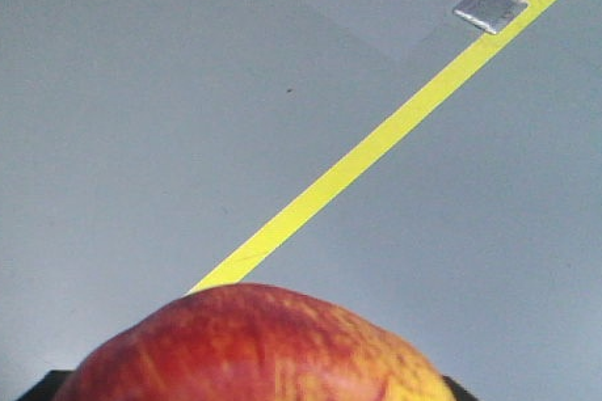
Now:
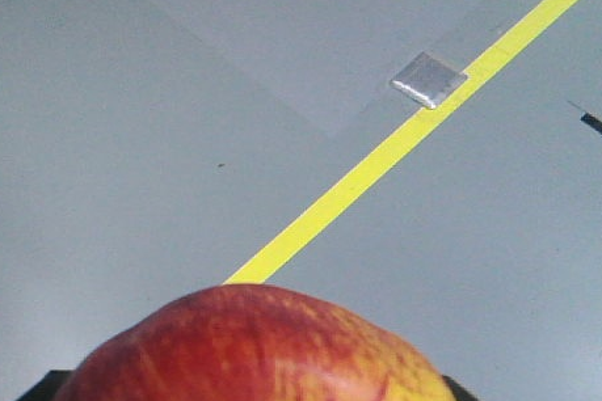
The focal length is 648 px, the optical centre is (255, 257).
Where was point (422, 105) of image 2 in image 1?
[485, 31]
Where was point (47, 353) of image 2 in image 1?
[131, 259]
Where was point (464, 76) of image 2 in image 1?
[525, 4]
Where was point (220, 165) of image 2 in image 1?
[289, 89]
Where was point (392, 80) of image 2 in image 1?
[454, 9]
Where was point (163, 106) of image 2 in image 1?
[230, 37]
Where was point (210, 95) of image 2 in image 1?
[276, 25]
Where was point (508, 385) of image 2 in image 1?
[578, 280]
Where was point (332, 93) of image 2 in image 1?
[395, 22]
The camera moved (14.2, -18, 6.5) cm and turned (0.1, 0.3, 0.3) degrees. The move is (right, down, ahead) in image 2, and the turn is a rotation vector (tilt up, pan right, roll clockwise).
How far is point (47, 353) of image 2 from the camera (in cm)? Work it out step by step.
In image 1: (131, 259)
Lens distortion: small
Corrected for the turn = (131, 259) rotated by (-0.1, -0.3, -0.3) degrees = (127, 261)
Parallax in y = 261 - 353 = -92 px
Pixels from centre = 261 - 257 = 4 px
Depth = (focal length * move down - pixels from centre * move ahead) / parallax = (648 * (-18) - 4 * 6.5) / (-92) = (-11664 - 26) / (-92) = -11690 / (-92) = 127.1 cm
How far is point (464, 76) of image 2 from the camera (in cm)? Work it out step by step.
In image 1: (525, 4)
Lens distortion: small
Corrected for the turn = (525, 4) rotated by (-0.1, -0.3, -0.3) degrees = (520, 4)
Parallax in y = 4 - 76 = -72 px
Pixels from centre = 4 - 257 = -253 px
Depth = (focal length * move down - pixels from centre * move ahead) / parallax = (648 * (-18) - (-253) * 6.5) / (-72) = (-11664 - (-1644.5)) / (-72) = -10019.5 / (-72) = 139.2 cm
